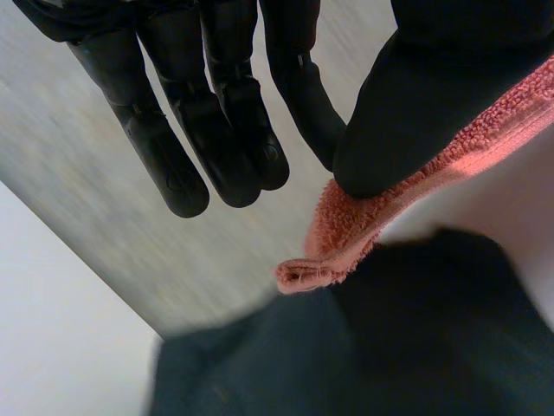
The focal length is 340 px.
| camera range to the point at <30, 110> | 0.52 meters |
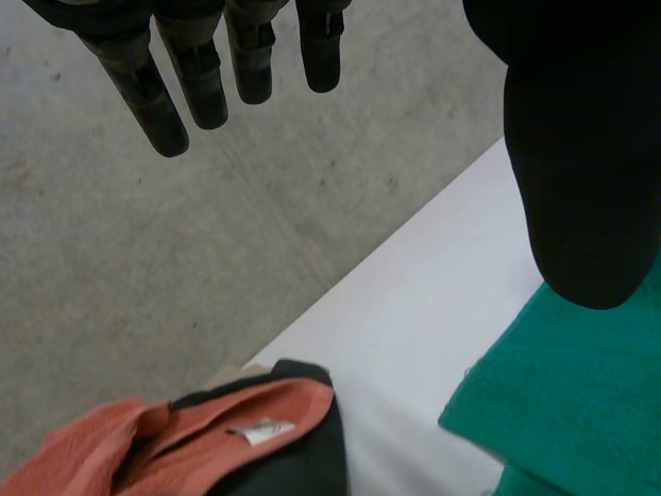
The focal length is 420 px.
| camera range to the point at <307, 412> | 0.36 meters |
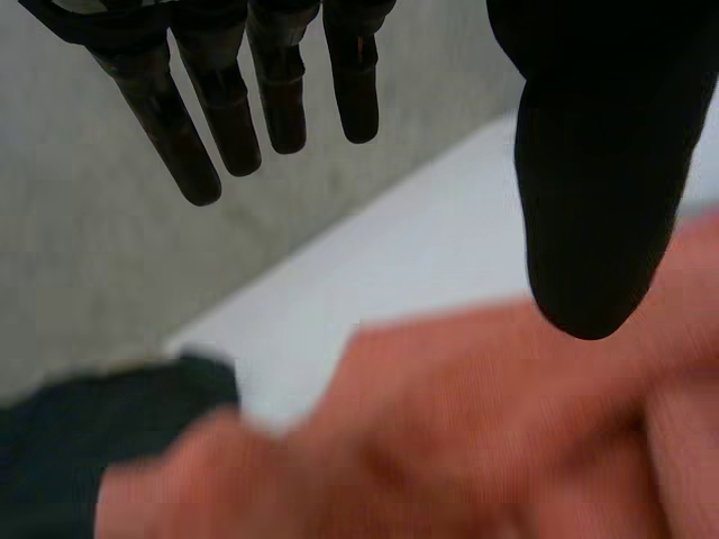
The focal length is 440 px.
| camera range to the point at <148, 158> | 0.62 meters |
